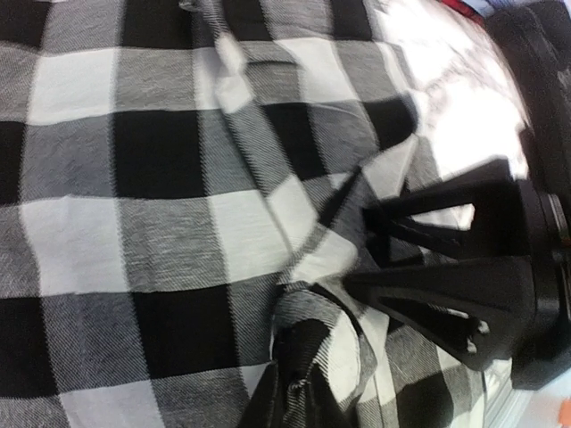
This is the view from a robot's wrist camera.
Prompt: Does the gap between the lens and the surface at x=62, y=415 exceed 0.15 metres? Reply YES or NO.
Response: NO

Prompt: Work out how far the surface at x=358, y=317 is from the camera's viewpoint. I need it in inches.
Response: 5.2 inches.

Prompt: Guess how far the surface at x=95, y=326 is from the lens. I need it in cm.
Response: It's roughly 9.4 centimetres from the lens.

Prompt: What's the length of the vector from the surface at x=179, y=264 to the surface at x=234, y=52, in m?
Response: It comes to 0.093 metres.

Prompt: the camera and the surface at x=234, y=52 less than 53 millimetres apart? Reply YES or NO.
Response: NO

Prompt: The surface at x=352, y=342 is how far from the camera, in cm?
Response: It's about 11.7 centimetres away.

